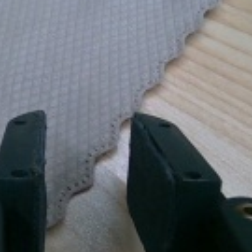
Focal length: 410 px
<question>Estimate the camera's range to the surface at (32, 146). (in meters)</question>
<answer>0.081 meters.</answer>
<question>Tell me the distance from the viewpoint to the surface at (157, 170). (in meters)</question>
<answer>0.077 meters.</answer>
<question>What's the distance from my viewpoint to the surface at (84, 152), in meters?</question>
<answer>0.120 meters.</answer>
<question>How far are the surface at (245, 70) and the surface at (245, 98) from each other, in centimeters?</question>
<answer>1.2 centimeters.</answer>
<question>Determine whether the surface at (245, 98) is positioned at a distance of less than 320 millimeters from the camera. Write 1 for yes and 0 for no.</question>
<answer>1</answer>
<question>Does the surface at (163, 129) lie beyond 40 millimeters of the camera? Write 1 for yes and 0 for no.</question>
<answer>1</answer>
